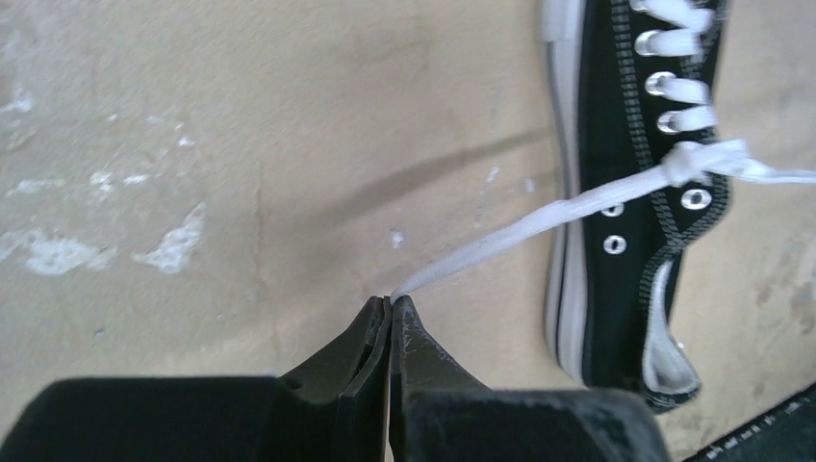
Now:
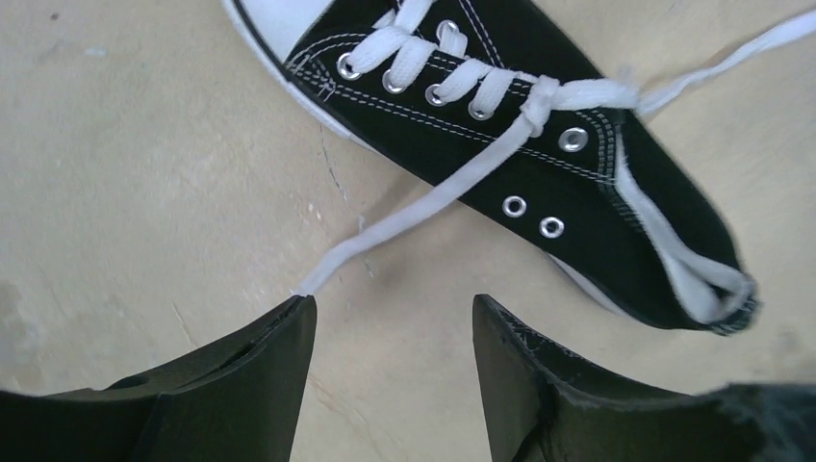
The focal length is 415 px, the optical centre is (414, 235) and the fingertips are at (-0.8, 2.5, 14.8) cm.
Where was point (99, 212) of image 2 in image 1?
out of view
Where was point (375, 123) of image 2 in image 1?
[603, 96]
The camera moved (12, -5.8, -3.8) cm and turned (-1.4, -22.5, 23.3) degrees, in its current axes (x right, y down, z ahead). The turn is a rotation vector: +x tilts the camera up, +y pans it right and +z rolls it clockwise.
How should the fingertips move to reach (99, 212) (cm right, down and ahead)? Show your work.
Match in image 1: out of view, so can't triangulate
Depth ≈ 19.4 cm
Right of the camera ≈ -14.9 cm
Down from the camera ≈ -1.1 cm
From the fingertips = (right, down, depth) − fingertips = (-14.9, -1.1, 19.4) − (-0.8, 2.5, 14.8) = (-14.1, -3.6, 4.6) cm
Between the fingers? no
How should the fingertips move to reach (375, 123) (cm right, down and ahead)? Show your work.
Match in image 1: (603, 96)
Lens distortion: small
Corrected for the turn = (603, 96) rotated by (1.4, 22.5, -23.3) degrees = (748, -78)
Disparity in x = 748 − 375 = 373 px
Pixels from centre = 748 − 414 = 334 px
Depth = (focal length × move right − pixels from centre × move ahead) ÷ disparity = (415 × 12 − 334 × (-3.8)) ÷ 373 = (4980 − (-1269.2)) ÷ 373 = 6249.2 ÷ 373 = 16.8 cm
Right of the camera = (x − centre x) × depth ÷ focal length = (375 − 414) × 16.8 ÷ 415 = -1.6 cm
Down from the camera = (y − centre y) × depth ÷ focal length = (123 − 235) × 16.8 ÷ 415 = -4.5 cm
From the fingertips = (right, down, depth) − fingertips = (-1.6, -4.5, 16.8) − (-0.8, 2.5, 14.8) = (-0.8, -7.0, 2.0) cm
Between the fingers? no
